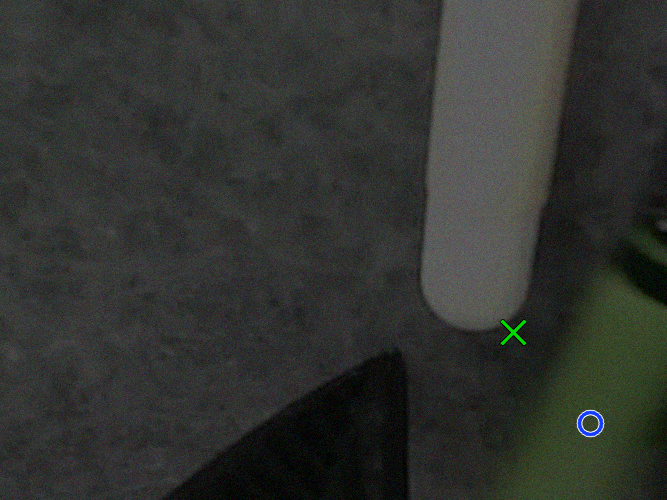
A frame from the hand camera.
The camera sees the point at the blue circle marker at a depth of 11.2 cm.
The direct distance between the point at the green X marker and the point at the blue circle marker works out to 1.4 cm.
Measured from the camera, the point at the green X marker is 12.0 cm away.
